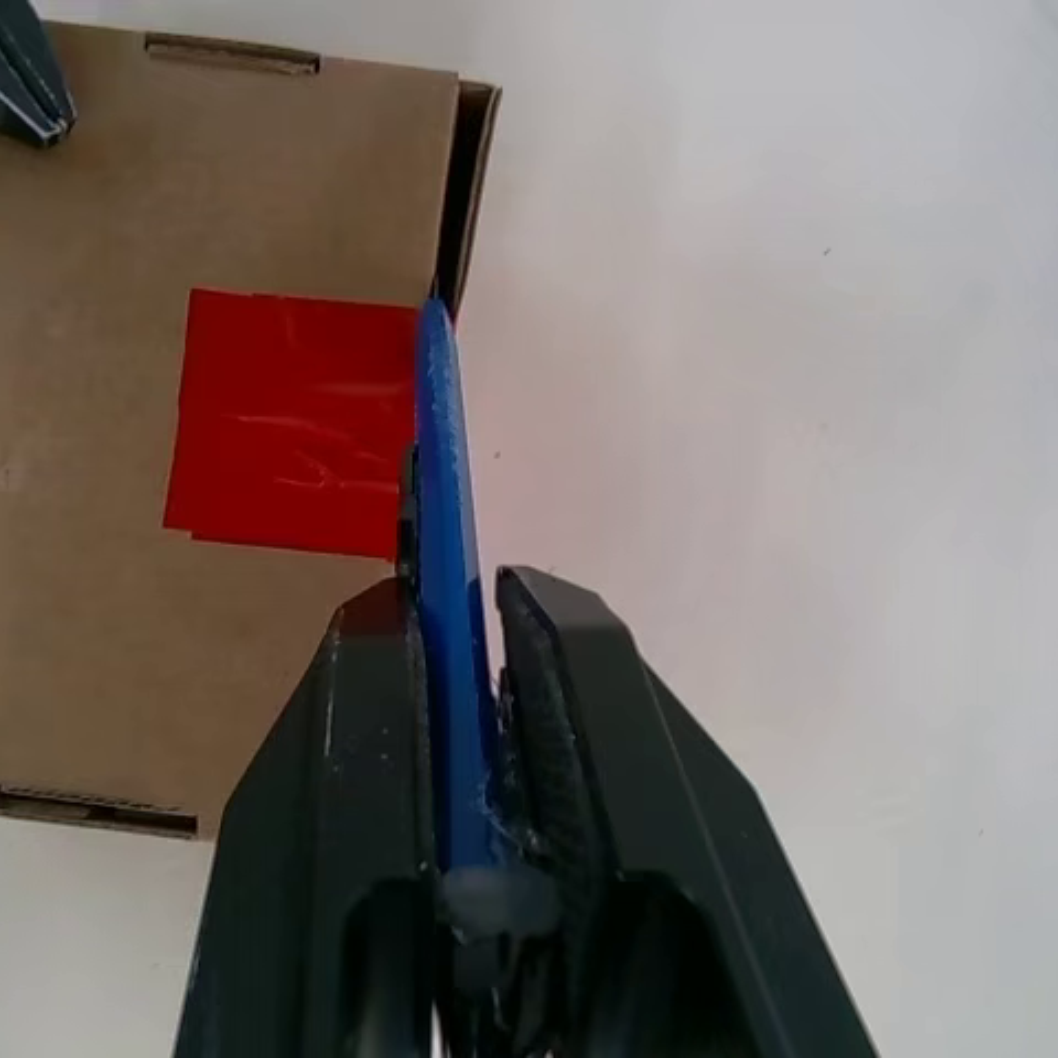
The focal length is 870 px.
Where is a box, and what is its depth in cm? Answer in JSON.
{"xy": [71, 662], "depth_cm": 12.4}
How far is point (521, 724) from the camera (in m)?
0.073
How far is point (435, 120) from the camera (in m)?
0.142
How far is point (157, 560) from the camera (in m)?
0.128
